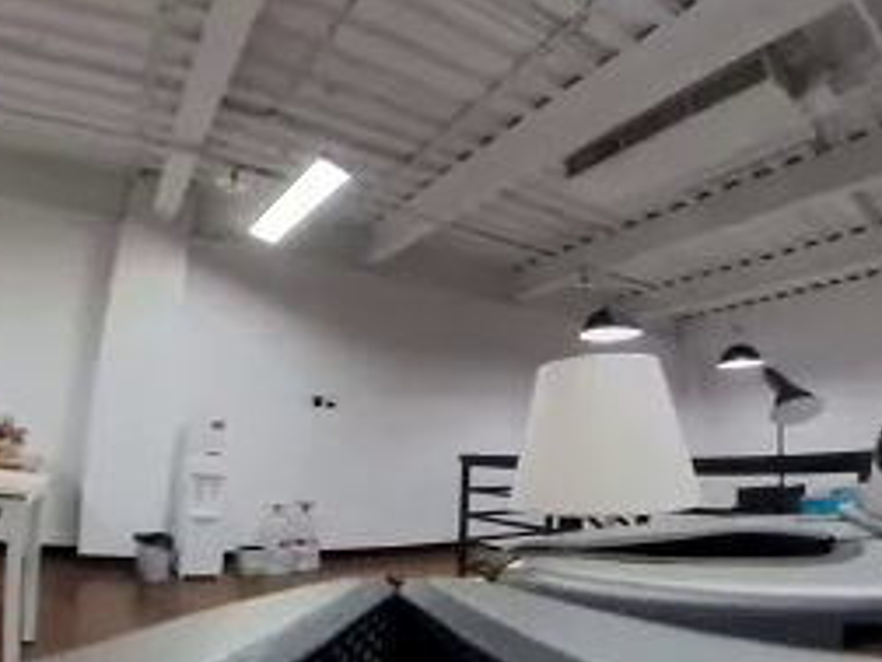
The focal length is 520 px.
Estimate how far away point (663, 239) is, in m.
3.876
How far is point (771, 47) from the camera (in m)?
2.022
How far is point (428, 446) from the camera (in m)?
4.467
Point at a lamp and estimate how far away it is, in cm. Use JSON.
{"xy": [607, 443], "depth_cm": 48.7}
